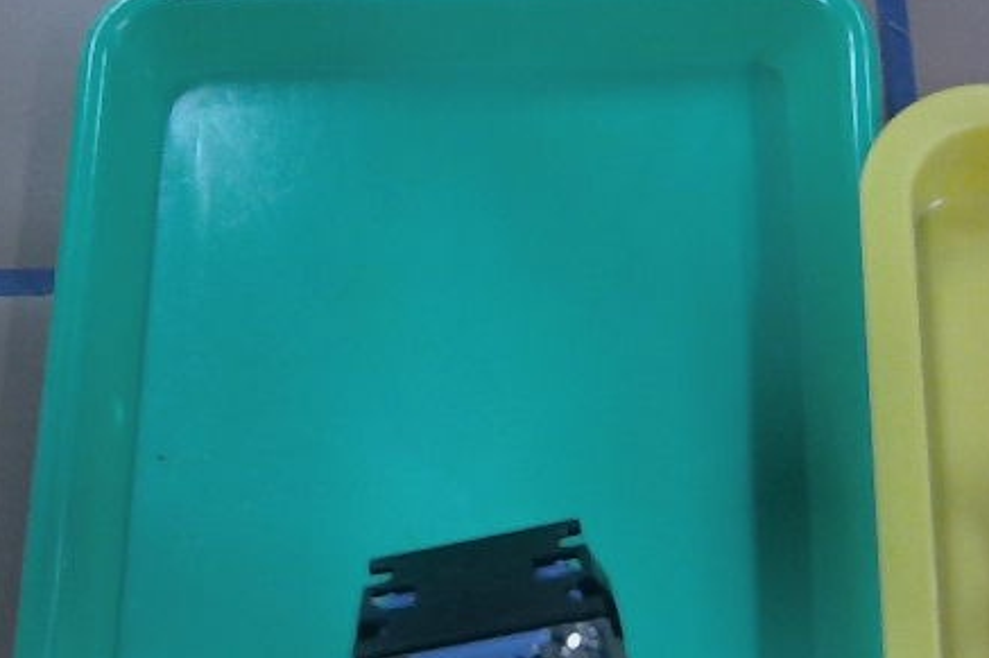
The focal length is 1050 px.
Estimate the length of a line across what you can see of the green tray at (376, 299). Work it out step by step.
Actual size: about 24.1 cm
Opposite edges: (42, 442), (868, 431)
Size in pixels = sqrt((868 - 42)^2 + (442 - 431)^2) = 826 px
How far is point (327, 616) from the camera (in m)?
0.322
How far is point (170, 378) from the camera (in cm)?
34.3
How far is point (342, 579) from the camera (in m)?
0.324
